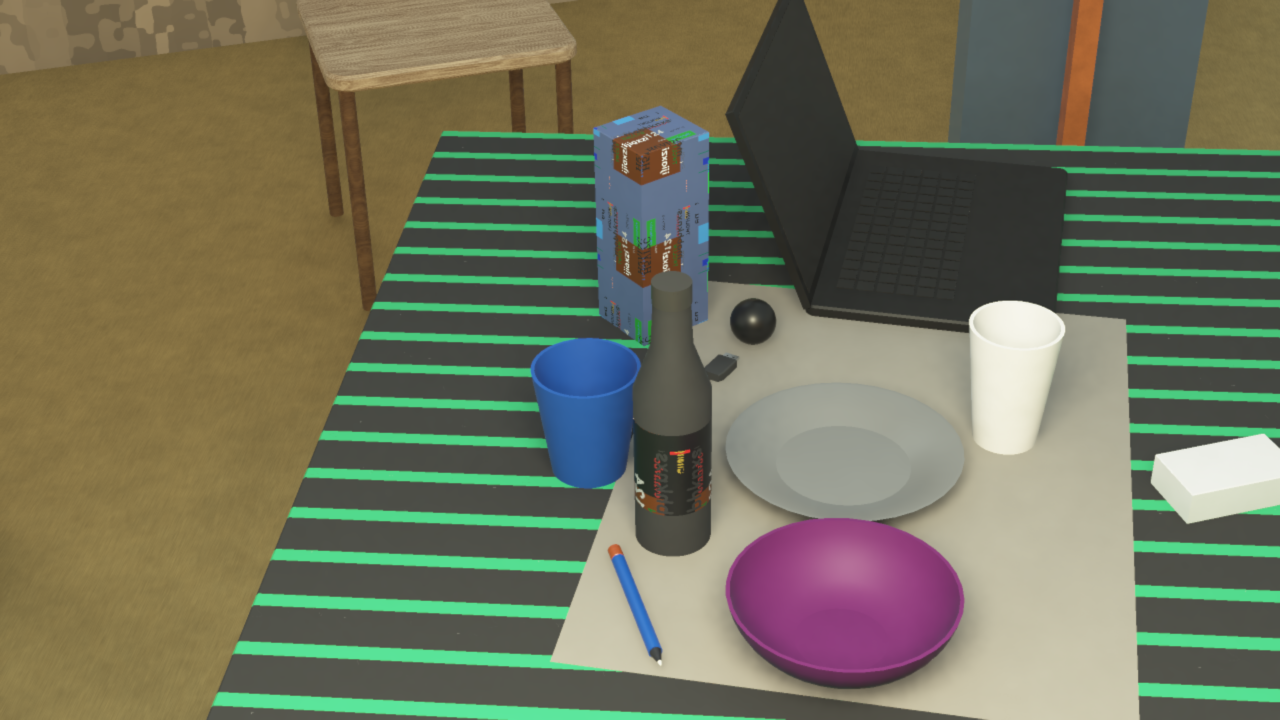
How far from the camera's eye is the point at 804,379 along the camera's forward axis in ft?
5.288

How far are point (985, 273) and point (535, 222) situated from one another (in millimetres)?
463

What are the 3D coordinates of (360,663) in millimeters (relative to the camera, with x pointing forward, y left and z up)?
(1307, 203, -220)

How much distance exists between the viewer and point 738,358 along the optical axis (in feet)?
5.353

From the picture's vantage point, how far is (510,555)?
4.623 feet

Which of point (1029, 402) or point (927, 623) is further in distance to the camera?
point (1029, 402)

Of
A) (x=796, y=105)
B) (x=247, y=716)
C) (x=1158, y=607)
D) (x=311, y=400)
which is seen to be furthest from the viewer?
(x=311, y=400)

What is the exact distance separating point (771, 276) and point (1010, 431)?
0.354 metres

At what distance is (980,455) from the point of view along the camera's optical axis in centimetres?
151.1

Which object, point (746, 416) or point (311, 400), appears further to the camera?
point (311, 400)

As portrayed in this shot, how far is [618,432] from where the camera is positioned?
4.768 feet

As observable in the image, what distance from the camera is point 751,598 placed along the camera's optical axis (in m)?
1.325

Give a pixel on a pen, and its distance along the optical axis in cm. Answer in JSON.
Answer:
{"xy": [635, 603], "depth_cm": 134.3}

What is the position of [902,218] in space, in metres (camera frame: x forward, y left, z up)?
(1.837, -0.268, 0.144)

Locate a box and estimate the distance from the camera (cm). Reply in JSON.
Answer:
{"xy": [650, 214], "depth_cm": 159.2}

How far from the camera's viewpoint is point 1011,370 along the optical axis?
1.456 metres

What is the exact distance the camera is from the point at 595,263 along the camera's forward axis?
1793mm

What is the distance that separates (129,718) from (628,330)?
3.635 ft

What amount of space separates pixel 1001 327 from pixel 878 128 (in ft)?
7.936
